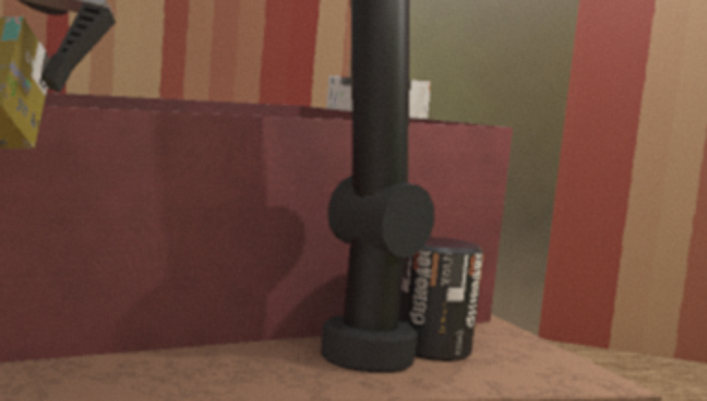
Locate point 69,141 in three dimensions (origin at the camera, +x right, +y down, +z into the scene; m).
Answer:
(-0.241, -0.051, 0.827)

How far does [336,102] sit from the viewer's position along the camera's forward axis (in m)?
1.465

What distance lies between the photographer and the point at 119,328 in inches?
34.66

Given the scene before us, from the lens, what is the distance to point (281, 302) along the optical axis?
0.985 meters

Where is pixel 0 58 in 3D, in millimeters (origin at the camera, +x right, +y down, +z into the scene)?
(-225, -92, 618)

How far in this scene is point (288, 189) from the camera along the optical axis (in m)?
0.971

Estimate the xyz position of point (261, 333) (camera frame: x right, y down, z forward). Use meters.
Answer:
(-0.091, 0.131, 0.976)

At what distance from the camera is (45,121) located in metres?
0.812

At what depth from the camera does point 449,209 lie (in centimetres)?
110.1

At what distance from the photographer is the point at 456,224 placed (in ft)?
3.645

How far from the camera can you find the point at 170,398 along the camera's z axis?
77.6 centimetres

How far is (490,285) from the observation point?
1155 millimetres
